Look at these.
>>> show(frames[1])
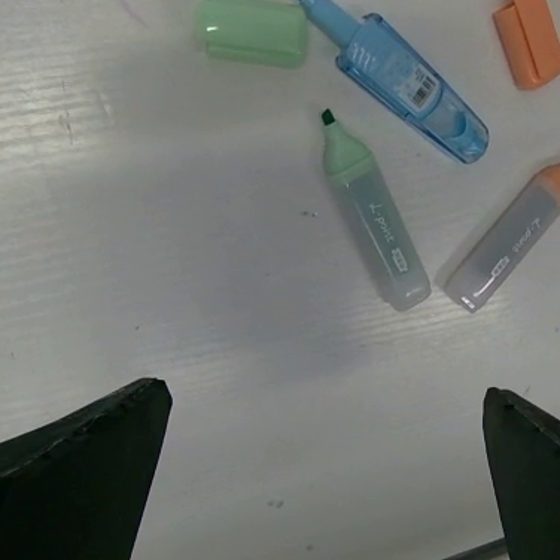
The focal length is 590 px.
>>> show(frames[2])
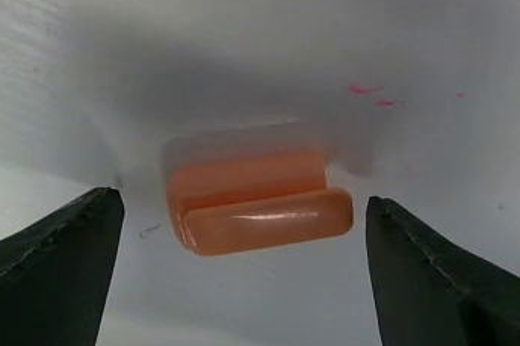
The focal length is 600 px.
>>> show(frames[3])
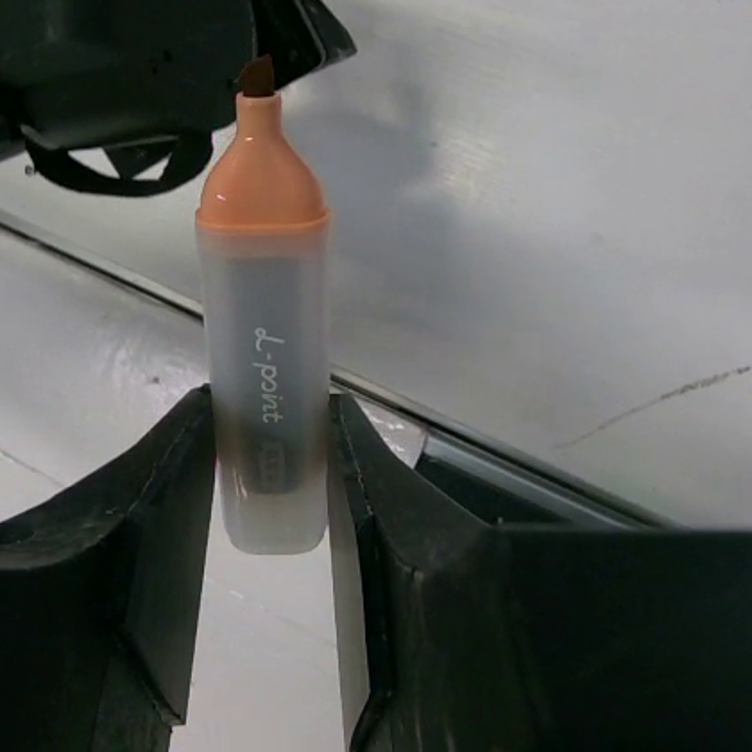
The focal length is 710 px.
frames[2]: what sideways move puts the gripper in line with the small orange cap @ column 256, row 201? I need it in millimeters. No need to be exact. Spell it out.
four millimetres to the right
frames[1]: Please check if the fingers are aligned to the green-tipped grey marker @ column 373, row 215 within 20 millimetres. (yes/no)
no
